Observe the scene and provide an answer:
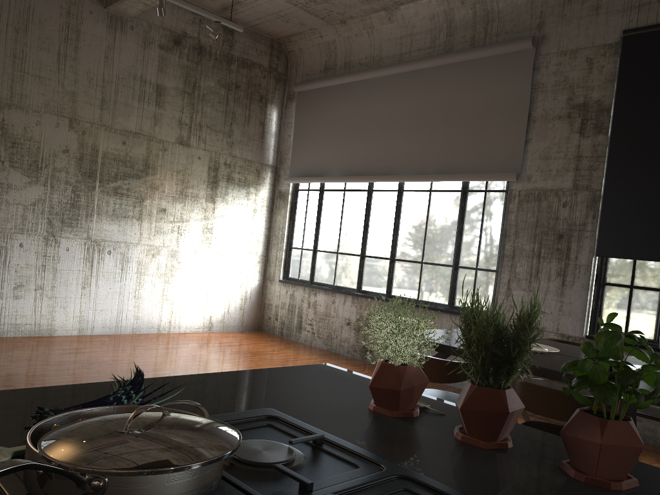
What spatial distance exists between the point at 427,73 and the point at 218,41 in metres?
3.59

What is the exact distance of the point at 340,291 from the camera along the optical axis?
9122 millimetres

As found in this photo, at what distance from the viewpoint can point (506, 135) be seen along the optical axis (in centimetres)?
722

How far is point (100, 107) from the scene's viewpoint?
322 inches

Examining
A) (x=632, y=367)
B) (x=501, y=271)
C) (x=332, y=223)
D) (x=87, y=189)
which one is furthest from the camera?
(x=332, y=223)

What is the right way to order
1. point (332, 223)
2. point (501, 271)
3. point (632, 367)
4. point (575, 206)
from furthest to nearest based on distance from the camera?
point (332, 223), point (501, 271), point (575, 206), point (632, 367)

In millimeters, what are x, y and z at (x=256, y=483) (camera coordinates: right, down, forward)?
(-112, 332, 870)

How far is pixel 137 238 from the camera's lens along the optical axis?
8.76 metres

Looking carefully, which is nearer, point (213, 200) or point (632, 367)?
point (632, 367)

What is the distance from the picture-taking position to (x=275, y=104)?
1034 cm

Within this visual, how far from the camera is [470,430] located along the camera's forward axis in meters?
1.20

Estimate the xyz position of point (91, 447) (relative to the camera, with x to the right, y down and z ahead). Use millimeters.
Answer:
(-288, 219, 690)

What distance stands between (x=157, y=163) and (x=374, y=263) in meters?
3.71

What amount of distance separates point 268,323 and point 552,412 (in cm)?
759

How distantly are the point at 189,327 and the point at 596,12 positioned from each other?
7.32 meters

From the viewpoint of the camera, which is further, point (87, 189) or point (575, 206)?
point (87, 189)

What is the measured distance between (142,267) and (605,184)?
6.55m

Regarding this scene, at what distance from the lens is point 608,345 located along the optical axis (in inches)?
39.1

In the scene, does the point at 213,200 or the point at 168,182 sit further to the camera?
the point at 213,200

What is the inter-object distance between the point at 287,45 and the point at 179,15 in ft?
6.85

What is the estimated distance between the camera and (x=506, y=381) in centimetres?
121

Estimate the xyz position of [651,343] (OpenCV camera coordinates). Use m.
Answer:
(3.38, 0.81, 6.02)

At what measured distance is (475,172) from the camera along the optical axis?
295 inches
